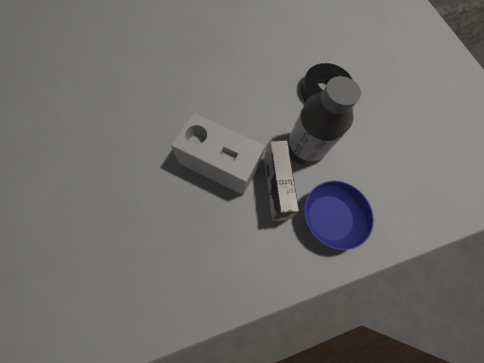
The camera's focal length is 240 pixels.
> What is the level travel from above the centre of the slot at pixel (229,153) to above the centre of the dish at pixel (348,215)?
13 cm
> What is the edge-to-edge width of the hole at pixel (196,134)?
2 cm
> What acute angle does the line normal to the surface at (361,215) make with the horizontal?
29 degrees
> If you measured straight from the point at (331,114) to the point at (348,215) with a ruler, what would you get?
12 cm
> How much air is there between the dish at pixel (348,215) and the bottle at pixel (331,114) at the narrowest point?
3 cm
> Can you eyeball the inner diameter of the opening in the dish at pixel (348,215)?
7 cm
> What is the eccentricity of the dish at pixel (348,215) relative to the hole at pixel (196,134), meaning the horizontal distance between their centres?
17 cm
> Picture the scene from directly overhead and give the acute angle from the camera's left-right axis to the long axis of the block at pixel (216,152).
26 degrees
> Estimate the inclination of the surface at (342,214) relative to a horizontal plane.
0 degrees
